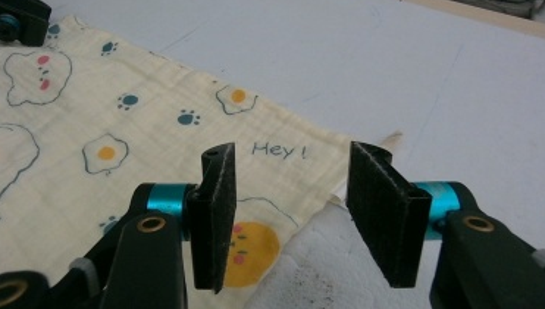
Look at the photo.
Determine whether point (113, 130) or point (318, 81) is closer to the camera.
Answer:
point (113, 130)
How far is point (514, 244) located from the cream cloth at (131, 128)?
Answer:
around 20.4cm
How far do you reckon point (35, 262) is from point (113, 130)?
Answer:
around 8.9cm
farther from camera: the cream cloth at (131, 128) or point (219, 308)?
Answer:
the cream cloth at (131, 128)
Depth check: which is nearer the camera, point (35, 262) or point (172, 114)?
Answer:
point (35, 262)
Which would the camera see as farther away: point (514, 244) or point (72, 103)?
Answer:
point (72, 103)
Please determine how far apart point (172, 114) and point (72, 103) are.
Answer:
around 7.5cm
